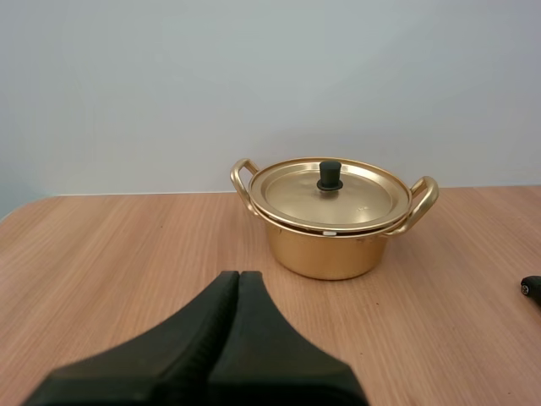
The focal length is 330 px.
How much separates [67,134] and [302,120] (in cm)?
32.8

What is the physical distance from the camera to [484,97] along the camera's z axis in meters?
0.446

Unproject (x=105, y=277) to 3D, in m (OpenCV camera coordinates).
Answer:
(-0.180, 0.079, 0.343)

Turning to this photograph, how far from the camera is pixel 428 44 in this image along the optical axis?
1.344 ft

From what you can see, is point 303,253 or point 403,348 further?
point 303,253

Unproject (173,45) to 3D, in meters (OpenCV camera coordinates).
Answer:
(-0.126, -0.193, 0.402)

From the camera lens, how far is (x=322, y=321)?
0.942 feet

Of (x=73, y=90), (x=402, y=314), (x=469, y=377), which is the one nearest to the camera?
(x=469, y=377)

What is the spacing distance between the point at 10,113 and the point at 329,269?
462 mm

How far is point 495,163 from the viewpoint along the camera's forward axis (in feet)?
1.632

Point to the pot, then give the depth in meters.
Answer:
(331,241), 0.293 meters

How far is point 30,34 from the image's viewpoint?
0.390m

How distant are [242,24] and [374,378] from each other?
0.393 m

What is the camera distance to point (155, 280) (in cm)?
33.8

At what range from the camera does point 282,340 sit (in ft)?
0.224

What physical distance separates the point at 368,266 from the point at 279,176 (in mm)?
143

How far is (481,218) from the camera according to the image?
429mm

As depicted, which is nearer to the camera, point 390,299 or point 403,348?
point 403,348
